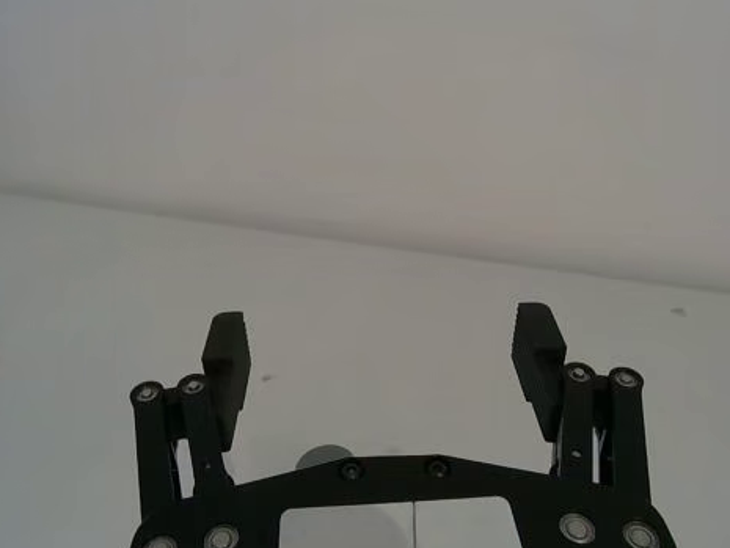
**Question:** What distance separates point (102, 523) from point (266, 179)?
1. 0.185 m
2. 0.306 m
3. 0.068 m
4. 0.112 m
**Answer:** 2.

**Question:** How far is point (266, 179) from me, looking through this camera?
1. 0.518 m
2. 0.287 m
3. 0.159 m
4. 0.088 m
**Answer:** 1.

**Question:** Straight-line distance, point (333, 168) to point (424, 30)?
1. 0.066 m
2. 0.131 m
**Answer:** 2.

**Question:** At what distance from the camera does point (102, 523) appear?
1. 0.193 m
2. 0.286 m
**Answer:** 2.

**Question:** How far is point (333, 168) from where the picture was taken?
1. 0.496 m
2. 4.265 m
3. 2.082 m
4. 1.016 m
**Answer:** 1.

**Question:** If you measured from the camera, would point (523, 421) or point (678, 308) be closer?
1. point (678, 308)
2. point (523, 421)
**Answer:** 2.

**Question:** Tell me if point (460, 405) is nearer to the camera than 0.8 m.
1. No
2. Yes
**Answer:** 2.

